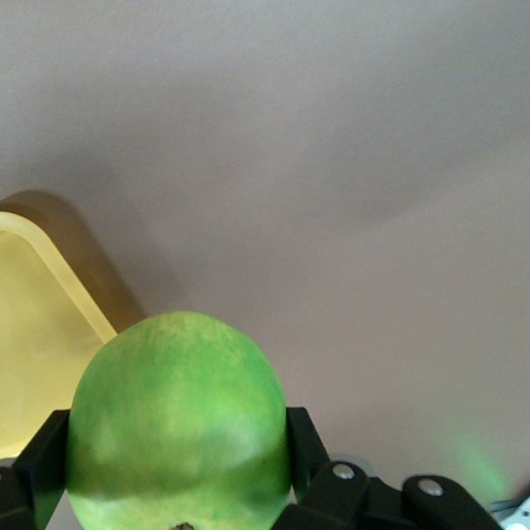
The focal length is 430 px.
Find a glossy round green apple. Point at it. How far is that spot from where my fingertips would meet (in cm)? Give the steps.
Where the fingertips would meet: pixel (179, 422), depth ≈ 16.4 cm
Glossy round green apple: pixel (177, 425), depth ≈ 12.1 cm
Ahead = object depth − fingertip depth = 12.1 − 16.4 = -4.3 cm
Right of the fingertips ≈ 0.2 cm
Down from the fingertips ≈ -1.5 cm
Total distance = √(ahead² + right² + down²) = √((-4.3)² + 0.2² + (-1.5)²) = 4.6 cm
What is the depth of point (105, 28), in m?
0.262
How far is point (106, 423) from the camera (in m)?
0.126
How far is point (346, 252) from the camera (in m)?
0.345
